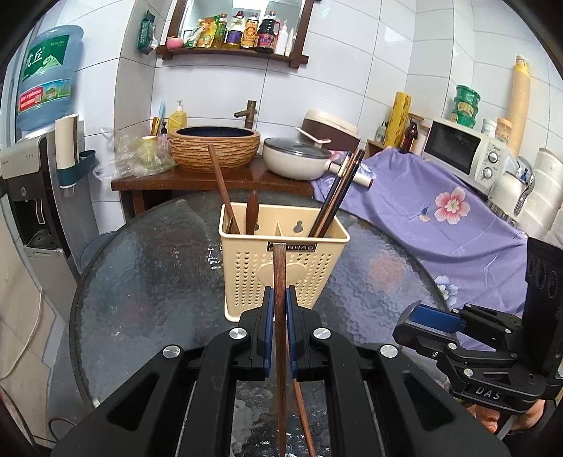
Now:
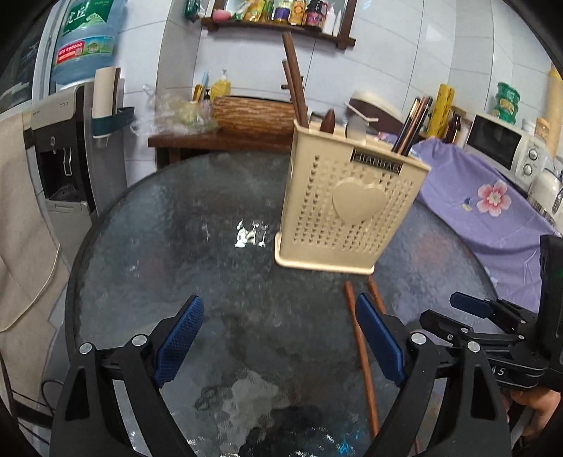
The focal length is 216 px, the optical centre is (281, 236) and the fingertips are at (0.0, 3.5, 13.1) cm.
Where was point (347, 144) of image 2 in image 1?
[262, 239]
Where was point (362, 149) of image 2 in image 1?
[277, 241]
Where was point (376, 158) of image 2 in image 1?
[290, 244]
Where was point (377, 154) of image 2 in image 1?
[290, 242]
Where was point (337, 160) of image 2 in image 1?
[256, 251]
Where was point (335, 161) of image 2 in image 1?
[254, 252]
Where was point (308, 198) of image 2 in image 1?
[239, 278]
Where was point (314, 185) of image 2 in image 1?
[241, 270]
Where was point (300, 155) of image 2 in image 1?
[225, 251]
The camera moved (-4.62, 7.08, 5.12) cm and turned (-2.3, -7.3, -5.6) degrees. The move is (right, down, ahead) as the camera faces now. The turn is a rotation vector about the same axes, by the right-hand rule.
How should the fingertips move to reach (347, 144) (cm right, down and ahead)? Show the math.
Match in image 1: (262, 239)
Lens distortion: too large to triangulate
Depth by eye: about 16.2 cm
Right of the camera: about 5.5 cm
Down from the camera: about -7.7 cm
From the fingertips = (right, down, depth) - fingertips = (5.5, -7.7, 16.2) - (0.0, 3.5, 13.1) = (5.5, -11.2, 3.1) cm
Between the fingers? no
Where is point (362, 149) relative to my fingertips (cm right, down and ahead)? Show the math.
Match in image 1: (277, 241)
Lens distortion: too large to triangulate
Depth by eye: about 16.4 cm
Right of the camera: about 7.0 cm
Down from the camera: about -7.4 cm
From the fingertips = (right, down, depth) - fingertips = (7.0, -7.4, 16.4) - (0.0, 3.5, 13.1) = (7.0, -10.9, 3.3) cm
Between the fingers? no
